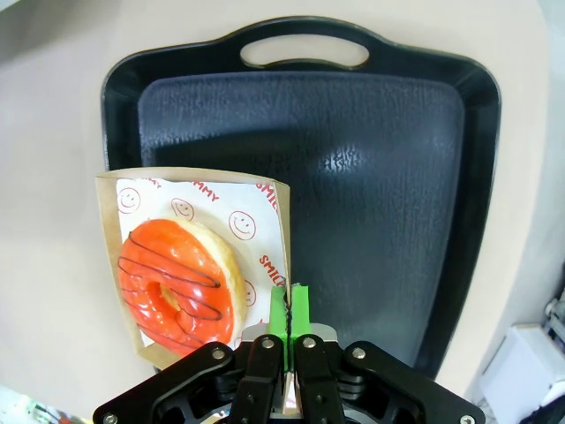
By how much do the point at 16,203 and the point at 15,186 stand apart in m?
0.019

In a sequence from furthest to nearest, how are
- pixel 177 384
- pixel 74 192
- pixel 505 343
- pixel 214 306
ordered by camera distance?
pixel 505 343, pixel 74 192, pixel 214 306, pixel 177 384

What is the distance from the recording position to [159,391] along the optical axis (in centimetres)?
8.1

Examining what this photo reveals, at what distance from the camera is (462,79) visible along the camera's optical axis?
0.631ft

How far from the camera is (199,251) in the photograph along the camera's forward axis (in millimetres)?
159

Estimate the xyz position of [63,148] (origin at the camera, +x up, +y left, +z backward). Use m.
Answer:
(0.062, 0.195, -0.232)

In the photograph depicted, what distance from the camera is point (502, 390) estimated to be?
129.9 centimetres

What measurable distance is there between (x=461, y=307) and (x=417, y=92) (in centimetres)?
18.3

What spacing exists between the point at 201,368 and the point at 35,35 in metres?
0.313

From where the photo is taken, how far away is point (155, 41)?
0.666 feet

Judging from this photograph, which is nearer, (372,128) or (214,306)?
(214,306)

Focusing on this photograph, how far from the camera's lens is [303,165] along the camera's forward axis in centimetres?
23.0

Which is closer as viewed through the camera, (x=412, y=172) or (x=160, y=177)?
(x=160, y=177)

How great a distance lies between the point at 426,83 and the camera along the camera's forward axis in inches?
8.06

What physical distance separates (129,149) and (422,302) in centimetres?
28.2

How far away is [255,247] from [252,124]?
9.9cm

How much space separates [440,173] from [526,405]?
68.43 inches

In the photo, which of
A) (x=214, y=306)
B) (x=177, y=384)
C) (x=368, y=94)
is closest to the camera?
(x=177, y=384)

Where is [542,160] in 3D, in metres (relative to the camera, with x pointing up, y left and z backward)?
(0.054, -0.239, -0.223)

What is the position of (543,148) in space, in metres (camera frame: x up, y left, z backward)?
(0.065, -0.238, -0.219)

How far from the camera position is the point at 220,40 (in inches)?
6.98

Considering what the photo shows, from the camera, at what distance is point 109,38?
0.657 ft
